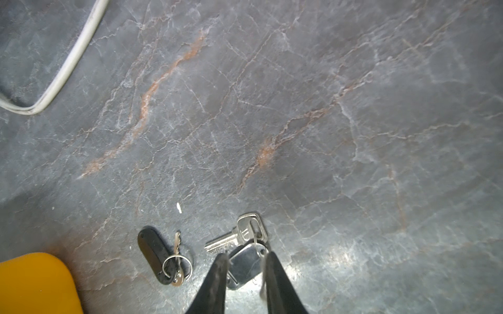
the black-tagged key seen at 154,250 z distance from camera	15.3 cm
